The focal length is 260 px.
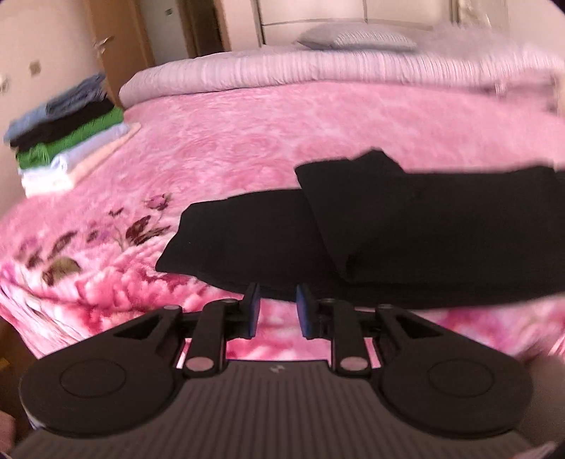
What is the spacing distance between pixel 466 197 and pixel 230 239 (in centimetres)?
27.5

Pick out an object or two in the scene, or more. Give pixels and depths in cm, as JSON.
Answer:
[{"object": "black garment", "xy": [406, 233], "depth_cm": 22.9}, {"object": "striped duvet", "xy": [283, 71], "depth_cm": 75.6}, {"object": "pillow", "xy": [357, 39], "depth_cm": 72.2}, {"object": "pink floral blanket", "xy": [247, 141], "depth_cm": 48.6}]

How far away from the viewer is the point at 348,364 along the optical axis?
0.203ft

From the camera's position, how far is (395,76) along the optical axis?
71.1cm

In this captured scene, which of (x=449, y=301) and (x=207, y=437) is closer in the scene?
(x=207, y=437)

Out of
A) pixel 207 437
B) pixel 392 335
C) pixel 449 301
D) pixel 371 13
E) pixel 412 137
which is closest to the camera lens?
pixel 207 437

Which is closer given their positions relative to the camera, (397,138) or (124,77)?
(397,138)

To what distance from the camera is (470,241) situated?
21.0cm

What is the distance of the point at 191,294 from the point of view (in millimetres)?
228

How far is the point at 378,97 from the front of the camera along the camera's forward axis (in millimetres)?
630

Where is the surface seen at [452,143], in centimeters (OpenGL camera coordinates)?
(34.9, 16.8, -41.8)

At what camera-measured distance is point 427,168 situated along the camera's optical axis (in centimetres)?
36.0

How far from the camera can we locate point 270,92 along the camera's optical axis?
0.735 m

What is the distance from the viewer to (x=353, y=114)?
549 mm

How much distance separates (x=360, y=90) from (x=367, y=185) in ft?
1.809

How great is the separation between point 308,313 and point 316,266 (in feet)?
0.387

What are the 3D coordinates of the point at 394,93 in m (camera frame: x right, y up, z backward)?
(0.350, 0.399, -0.655)

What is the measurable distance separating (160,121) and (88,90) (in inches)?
10.42
